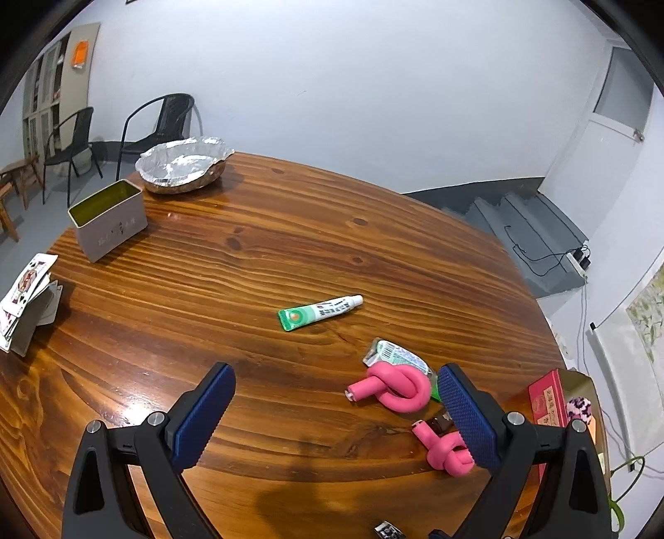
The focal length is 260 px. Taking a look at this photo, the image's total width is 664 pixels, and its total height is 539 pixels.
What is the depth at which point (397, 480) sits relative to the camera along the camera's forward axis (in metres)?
0.18

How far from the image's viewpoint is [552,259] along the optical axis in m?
1.04

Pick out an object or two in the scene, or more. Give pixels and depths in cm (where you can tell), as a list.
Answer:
- crumpled packet [392, 353]: 24.0 cm
- green-and-white tube [319, 311]: 27.0 cm
- foil-lined bowl [184, 164]: 42.2 cm
- open grey tin [108, 219]

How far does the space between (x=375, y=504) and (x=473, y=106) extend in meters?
1.94

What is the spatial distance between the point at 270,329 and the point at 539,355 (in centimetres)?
46.7

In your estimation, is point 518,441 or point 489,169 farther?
point 489,169

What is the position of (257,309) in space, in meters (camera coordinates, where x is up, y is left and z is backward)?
(-0.018, 0.082, -0.259)

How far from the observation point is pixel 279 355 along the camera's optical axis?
0.762 ft

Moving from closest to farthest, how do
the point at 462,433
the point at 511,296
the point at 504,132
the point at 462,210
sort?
1. the point at 462,433
2. the point at 511,296
3. the point at 504,132
4. the point at 462,210

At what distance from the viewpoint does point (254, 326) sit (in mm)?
245

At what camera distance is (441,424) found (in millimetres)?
205

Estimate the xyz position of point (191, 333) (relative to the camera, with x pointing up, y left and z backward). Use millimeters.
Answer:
(-40, 139, -216)

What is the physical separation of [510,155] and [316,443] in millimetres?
2057

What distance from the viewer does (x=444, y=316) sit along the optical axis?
1.113 feet

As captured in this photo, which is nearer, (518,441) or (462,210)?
(518,441)

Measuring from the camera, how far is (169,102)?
1183 millimetres

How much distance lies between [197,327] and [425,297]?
297 mm

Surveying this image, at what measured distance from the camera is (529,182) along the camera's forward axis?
56.35 inches
